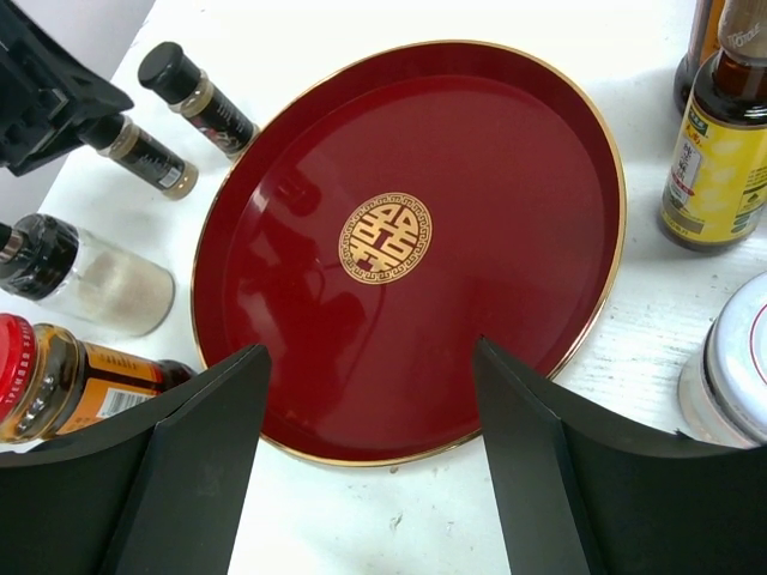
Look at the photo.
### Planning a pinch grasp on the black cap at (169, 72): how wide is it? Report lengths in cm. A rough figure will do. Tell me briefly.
roughly 4 centimeters

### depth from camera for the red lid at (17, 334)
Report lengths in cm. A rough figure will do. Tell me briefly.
Looks like 24 centimeters.

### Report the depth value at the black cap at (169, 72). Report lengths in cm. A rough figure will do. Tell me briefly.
Close to 34 centimeters.

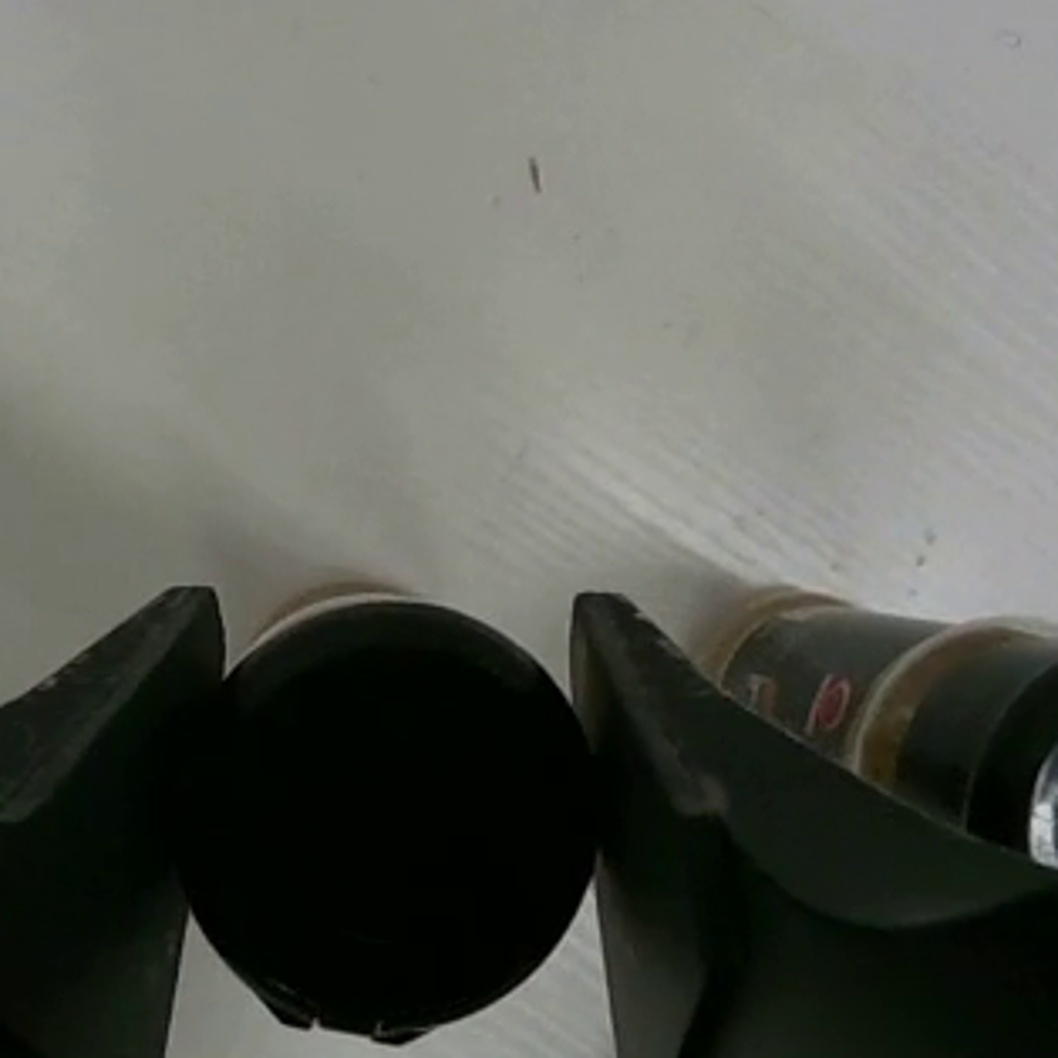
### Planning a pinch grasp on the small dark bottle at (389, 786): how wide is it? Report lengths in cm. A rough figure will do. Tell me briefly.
roughly 4 centimeters

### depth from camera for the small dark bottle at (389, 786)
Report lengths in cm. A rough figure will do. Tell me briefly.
Looks like 12 centimeters.

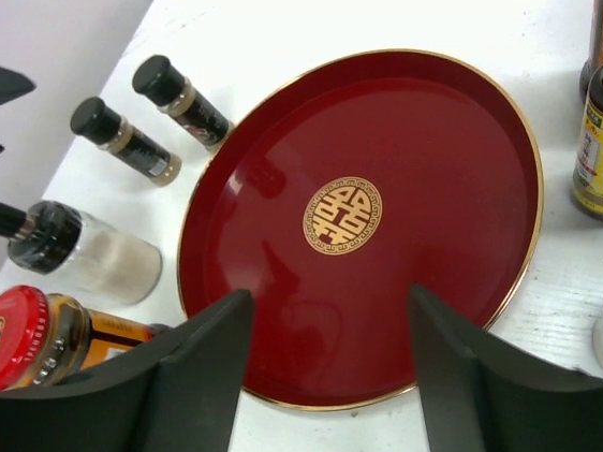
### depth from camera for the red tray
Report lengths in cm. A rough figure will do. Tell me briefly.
Looks like 34 centimeters.

